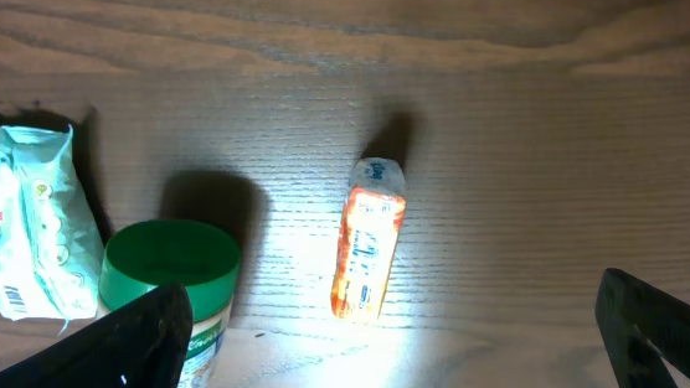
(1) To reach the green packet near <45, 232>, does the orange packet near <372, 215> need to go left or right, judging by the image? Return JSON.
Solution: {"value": "left"}
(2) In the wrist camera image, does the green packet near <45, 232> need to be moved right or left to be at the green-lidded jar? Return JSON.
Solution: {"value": "right"}
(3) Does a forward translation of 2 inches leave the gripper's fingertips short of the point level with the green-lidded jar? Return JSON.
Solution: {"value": true}
